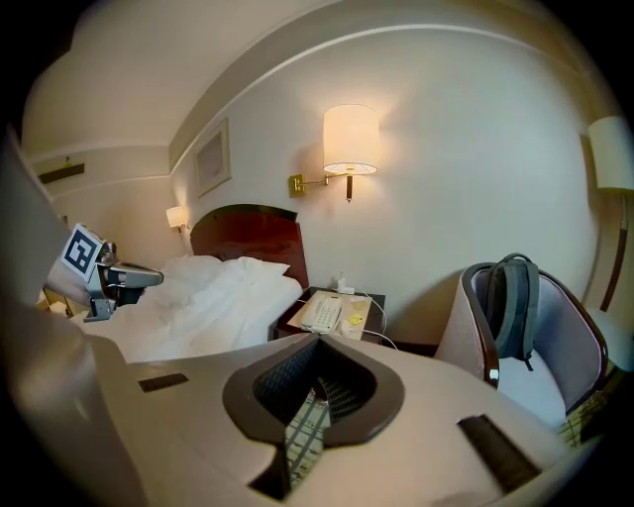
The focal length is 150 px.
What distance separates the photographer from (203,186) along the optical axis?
138.0cm

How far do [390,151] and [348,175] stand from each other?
275 mm

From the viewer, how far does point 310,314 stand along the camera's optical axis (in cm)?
67.3

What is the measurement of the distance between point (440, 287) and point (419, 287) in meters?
0.122

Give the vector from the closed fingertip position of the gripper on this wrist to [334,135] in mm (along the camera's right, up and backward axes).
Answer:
(77, 553, -406)

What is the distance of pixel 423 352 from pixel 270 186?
162.3 centimetres

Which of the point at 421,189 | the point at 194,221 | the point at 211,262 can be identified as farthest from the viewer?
the point at 194,221

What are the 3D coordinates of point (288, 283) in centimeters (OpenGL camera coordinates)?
(-19.2, -17.8, -99.5)

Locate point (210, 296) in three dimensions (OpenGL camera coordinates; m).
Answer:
(-0.537, -0.198, -0.653)

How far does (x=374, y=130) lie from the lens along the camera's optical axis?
1.587 ft

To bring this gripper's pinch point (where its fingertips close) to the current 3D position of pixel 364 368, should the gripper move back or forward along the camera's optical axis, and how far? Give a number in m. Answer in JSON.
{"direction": "back", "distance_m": 0.042}

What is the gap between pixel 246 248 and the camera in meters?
1.260

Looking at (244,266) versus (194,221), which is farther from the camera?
(194,221)

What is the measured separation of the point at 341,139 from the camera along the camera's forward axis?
0.506 m

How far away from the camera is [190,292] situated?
0.787 meters

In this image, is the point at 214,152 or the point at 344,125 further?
the point at 214,152

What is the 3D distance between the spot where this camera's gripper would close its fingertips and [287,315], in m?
0.737

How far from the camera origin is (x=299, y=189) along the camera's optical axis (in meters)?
0.881

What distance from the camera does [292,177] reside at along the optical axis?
0.873 metres

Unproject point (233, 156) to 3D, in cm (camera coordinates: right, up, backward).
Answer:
(-72.4, 86.9, -105.7)

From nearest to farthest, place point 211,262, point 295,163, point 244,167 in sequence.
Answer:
point 295,163, point 244,167, point 211,262

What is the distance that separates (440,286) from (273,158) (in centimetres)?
131.5

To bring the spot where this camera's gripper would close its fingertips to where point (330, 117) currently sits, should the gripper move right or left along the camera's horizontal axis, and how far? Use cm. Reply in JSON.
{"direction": "right", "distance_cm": 6.2}

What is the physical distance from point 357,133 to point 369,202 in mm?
351

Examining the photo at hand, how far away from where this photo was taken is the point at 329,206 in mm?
849

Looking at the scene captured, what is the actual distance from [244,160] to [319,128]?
2.210 ft

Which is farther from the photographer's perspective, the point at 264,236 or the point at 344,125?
the point at 264,236
